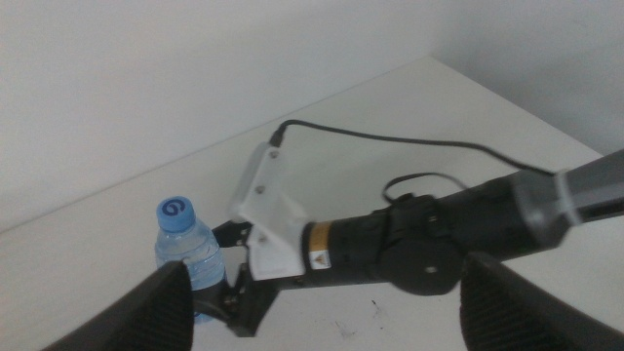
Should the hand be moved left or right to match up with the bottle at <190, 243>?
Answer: left
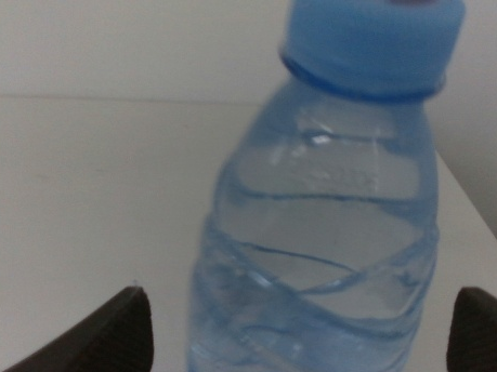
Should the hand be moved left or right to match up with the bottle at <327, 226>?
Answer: right
